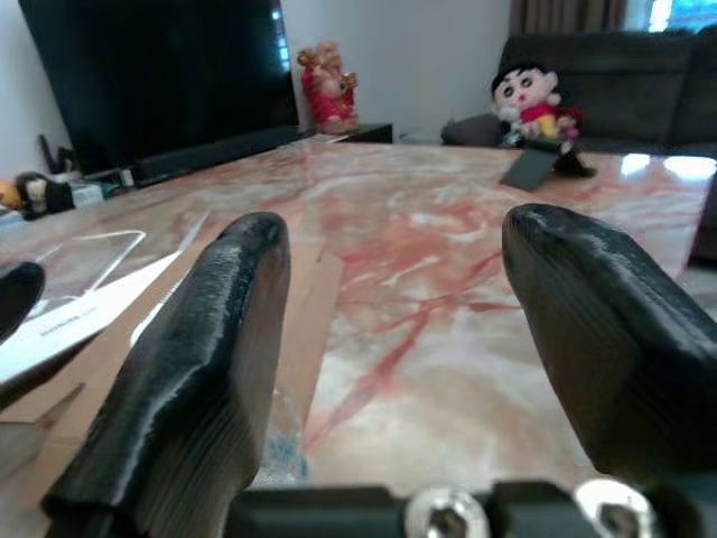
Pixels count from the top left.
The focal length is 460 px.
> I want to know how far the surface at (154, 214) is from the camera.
I'd say 691 millimetres.
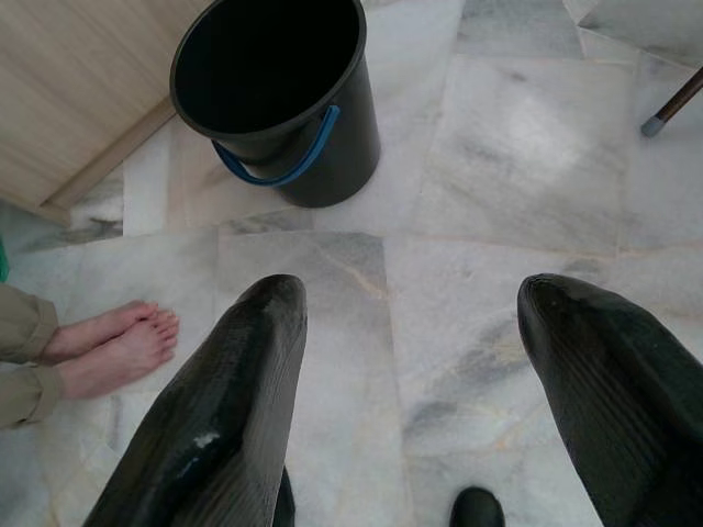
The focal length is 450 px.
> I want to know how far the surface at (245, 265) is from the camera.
I'd say 826 millimetres.
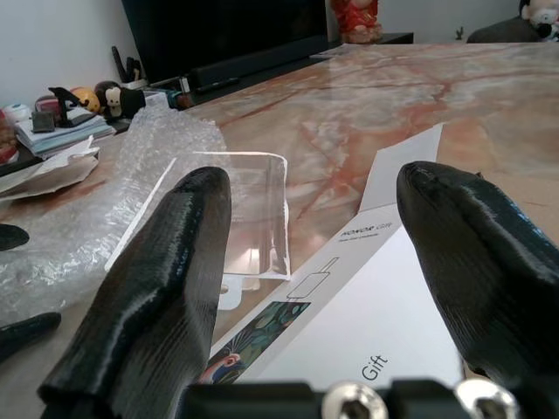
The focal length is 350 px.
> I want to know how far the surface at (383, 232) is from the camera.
I'd say 192 millimetres.
